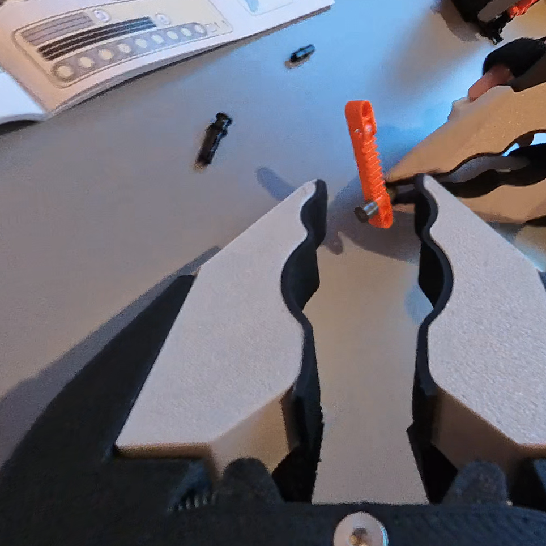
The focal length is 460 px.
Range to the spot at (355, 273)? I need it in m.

About 0.212 m

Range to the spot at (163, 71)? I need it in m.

About 0.203 m

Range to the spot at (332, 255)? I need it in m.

About 0.210 m

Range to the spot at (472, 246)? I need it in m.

About 0.094 m

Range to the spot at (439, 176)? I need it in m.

About 0.179 m

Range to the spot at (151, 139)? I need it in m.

About 0.192 m

